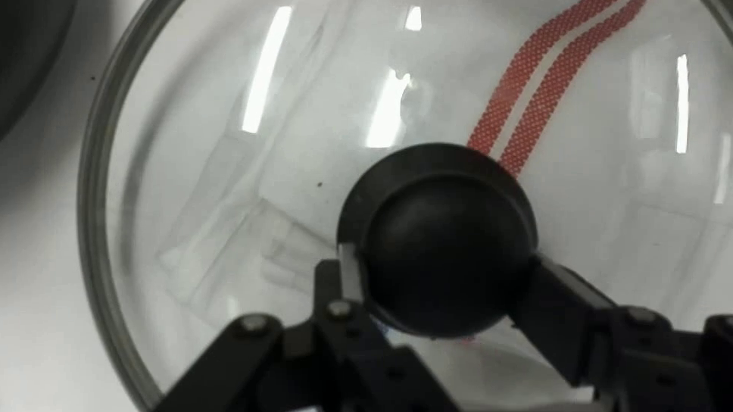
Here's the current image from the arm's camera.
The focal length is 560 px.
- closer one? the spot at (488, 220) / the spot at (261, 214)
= spot at (488, 220)
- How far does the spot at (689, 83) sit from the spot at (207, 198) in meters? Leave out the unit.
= 0.203
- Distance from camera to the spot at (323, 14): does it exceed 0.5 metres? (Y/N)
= N
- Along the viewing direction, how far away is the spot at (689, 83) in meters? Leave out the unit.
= 0.236
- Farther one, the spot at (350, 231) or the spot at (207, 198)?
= spot at (207, 198)
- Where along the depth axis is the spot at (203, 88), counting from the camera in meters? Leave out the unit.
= 0.229
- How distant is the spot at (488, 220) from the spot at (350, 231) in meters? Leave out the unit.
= 0.042
